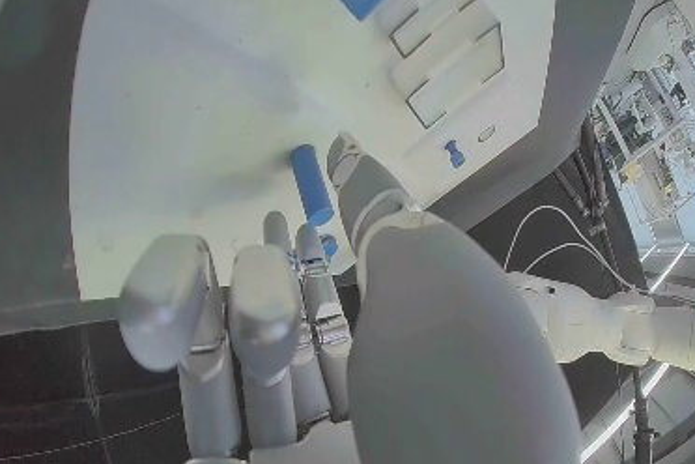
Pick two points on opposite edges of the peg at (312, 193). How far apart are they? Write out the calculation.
True span ≈ 4.2 cm
Endpoints: (298, 146), (322, 223)
Apparent span = sqrt((322 - 298)^2 + (223 - 146)^2) = 81 px
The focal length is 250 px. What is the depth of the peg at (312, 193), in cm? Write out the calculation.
Distance from the camera = focal length * true span / apparent span = 250 * 4.2 / 81 = 13.0 cm
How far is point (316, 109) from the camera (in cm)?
13.5
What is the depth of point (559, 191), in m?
0.629
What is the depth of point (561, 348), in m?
0.315
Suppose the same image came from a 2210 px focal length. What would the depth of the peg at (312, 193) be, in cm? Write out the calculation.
Distance from the camera = focal length * true span / apparent span = 2210 * 4.2 / 81 = 114.6 cm
